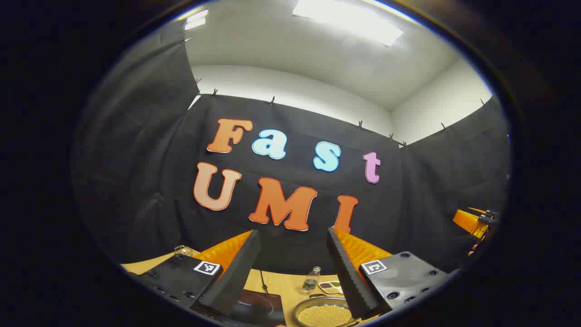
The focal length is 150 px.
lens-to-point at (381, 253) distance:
3 in
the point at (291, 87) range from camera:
92 in
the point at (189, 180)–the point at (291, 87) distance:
95 in
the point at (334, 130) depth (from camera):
43 in
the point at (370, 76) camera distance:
79 in
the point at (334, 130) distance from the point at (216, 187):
38 in
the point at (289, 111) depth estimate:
45 in
